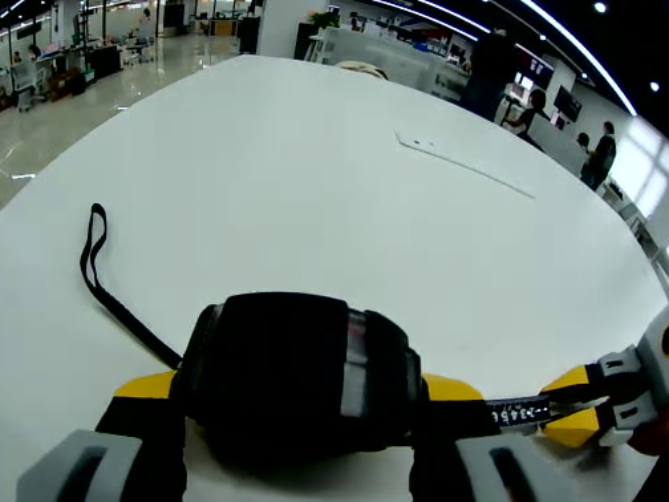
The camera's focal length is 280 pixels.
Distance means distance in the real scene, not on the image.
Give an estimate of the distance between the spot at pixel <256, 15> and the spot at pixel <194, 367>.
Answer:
5.87m
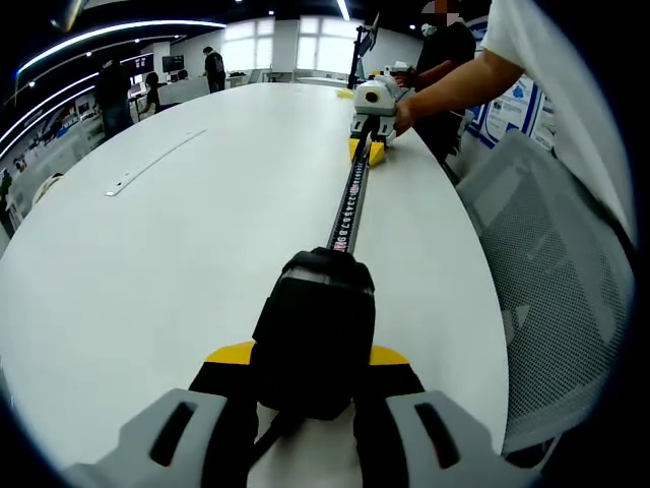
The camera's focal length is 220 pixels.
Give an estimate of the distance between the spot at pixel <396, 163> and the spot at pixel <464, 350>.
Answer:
0.34m
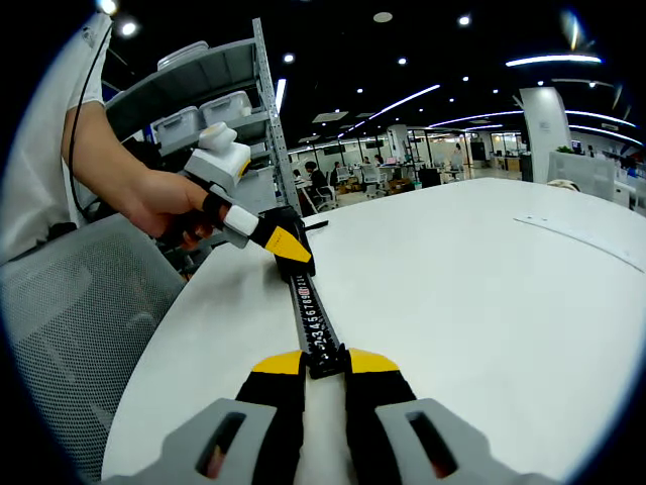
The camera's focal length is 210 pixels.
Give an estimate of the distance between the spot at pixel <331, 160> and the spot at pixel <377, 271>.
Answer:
5.95m
